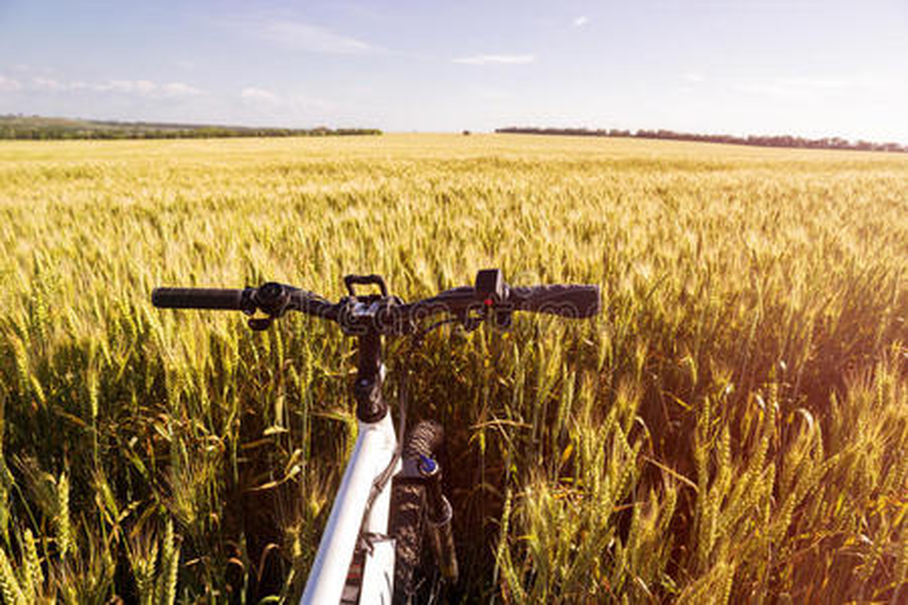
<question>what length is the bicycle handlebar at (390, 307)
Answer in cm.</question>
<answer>~64.0 cm.</answer>
